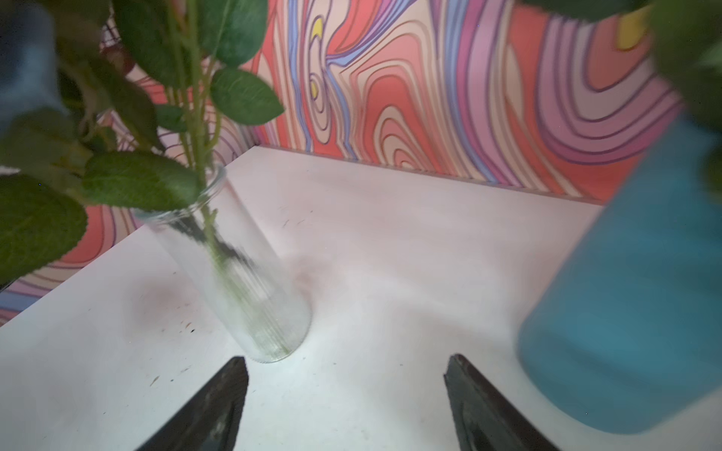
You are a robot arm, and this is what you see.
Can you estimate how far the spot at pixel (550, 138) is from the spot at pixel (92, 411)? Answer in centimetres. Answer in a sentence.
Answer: From the spot at pixel (92, 411) to the spot at pixel (550, 138) it is 68.1 cm.
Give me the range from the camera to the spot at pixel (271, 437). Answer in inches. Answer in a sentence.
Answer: The estimated depth of the spot at pixel (271, 437) from the camera is 9.3 in.
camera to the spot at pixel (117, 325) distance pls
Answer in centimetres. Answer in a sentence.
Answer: From the viewpoint of this photo, the spot at pixel (117, 325) is 35.8 cm away.
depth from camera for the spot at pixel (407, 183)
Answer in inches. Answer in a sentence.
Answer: The depth of the spot at pixel (407, 183) is 18.7 in.
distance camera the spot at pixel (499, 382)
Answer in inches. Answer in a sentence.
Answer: The spot at pixel (499, 382) has a depth from the camera of 9.2 in.
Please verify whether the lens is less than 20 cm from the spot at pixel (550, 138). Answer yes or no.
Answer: No
